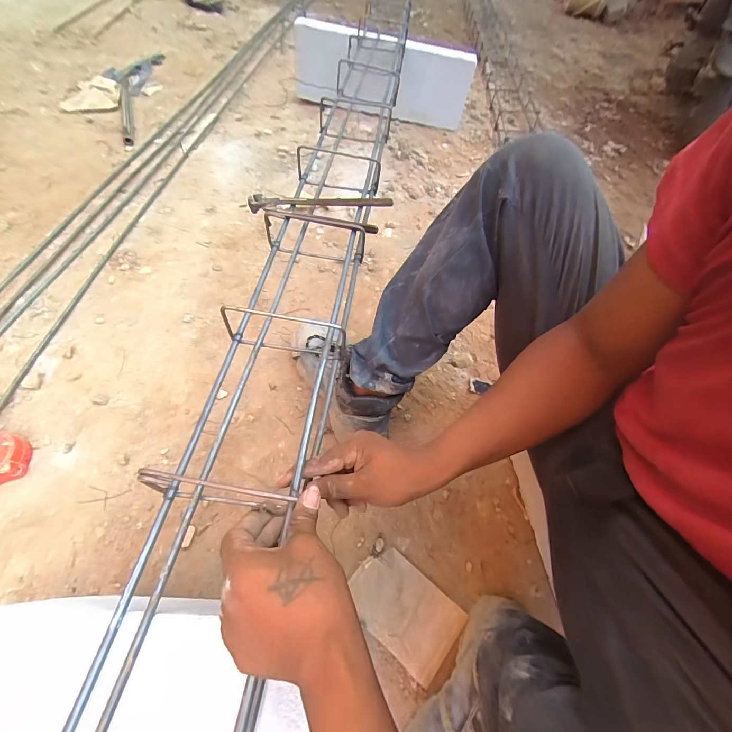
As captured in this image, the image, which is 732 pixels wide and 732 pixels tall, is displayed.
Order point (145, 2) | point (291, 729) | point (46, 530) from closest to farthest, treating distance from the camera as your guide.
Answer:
point (291, 729) < point (46, 530) < point (145, 2)

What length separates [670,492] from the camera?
0.733 feet

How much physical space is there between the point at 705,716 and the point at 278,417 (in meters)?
0.546

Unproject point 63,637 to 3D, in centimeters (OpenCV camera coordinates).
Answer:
(-24.9, 22.4, 27.4)

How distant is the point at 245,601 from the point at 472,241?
0.388m

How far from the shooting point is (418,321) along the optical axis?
1.423 feet

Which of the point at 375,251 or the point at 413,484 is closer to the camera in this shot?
the point at 413,484

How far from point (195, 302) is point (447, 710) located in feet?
2.534

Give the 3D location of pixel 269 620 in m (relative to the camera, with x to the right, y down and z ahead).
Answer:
(-0.057, 0.151, 0.198)

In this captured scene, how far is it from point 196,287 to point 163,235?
22.1 cm

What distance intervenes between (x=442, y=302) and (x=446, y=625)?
437 millimetres

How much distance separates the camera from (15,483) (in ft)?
1.661

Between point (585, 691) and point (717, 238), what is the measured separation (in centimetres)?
32.2

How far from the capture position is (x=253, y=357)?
0.416m

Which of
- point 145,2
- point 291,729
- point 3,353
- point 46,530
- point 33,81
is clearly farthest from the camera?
point 145,2

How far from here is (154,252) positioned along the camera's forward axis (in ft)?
2.601

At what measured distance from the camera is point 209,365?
63.6 cm

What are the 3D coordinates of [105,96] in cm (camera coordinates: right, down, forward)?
(-90.9, -94.1, 116.3)

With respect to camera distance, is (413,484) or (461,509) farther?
(461,509)

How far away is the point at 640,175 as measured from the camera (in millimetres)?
1170

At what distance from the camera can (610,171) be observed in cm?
124.1

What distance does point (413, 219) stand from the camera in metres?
0.937

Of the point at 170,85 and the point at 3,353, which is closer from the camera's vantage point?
the point at 3,353
